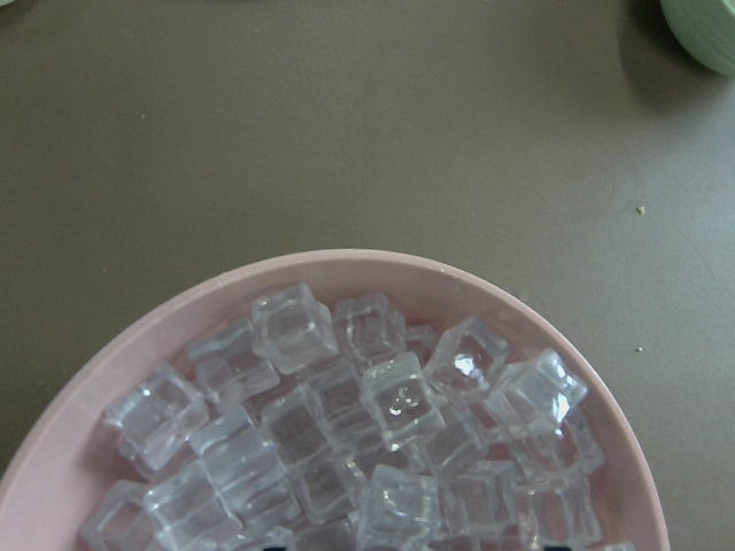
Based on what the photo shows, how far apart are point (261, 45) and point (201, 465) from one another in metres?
0.211

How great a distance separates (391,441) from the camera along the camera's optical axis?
0.189m

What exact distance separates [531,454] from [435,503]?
0.127 feet

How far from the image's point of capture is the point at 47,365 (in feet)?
0.742

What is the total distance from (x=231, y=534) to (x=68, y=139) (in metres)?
0.190

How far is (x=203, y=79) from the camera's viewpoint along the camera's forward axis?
0.880 ft

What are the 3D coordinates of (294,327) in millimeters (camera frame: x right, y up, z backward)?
(-25, -18, -175)

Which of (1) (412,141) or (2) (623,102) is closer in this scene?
(1) (412,141)

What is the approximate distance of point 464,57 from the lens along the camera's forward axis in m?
0.309

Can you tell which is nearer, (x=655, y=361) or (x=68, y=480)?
(x=68, y=480)

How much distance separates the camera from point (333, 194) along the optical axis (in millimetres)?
273

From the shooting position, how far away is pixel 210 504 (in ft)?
0.588

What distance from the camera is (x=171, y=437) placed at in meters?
0.175

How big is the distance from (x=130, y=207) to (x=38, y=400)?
0.092 metres

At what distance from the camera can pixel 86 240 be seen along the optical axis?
0.240 metres

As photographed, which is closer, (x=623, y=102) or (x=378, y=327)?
(x=378, y=327)

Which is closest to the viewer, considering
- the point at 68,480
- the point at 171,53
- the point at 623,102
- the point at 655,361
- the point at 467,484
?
the point at 68,480

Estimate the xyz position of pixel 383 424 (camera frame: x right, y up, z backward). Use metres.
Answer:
(0.005, -0.053, -0.187)

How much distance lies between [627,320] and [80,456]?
273 mm

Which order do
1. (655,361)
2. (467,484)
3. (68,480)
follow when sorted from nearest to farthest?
1. (68,480)
2. (467,484)
3. (655,361)

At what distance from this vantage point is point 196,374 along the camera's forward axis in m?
0.180

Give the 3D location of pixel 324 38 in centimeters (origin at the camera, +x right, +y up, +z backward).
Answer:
(-2.4, 12.8, -28.9)

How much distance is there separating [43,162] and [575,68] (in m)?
0.299
